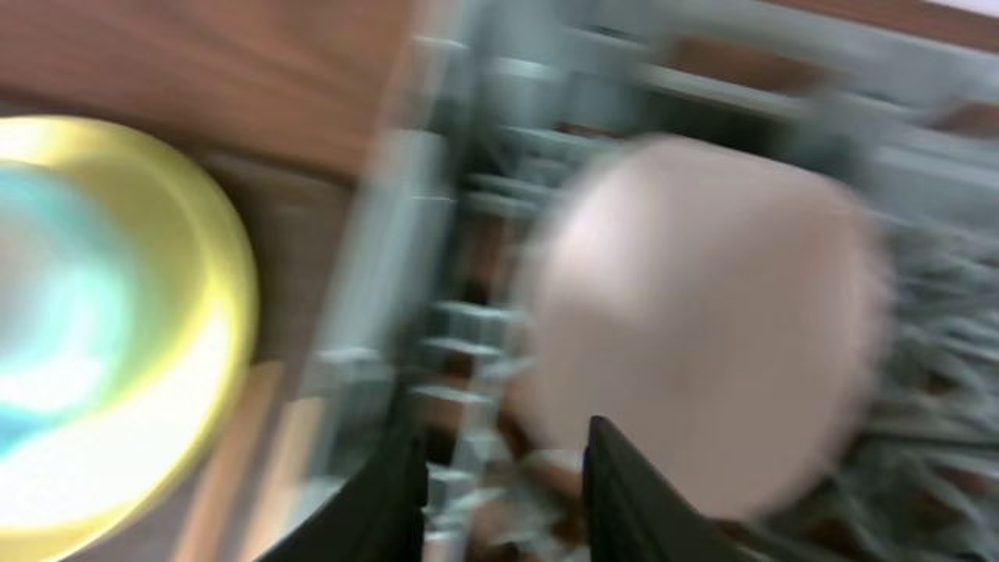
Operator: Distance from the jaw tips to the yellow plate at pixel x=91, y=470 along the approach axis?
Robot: 3.1 inches
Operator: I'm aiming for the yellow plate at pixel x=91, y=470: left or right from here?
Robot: Left
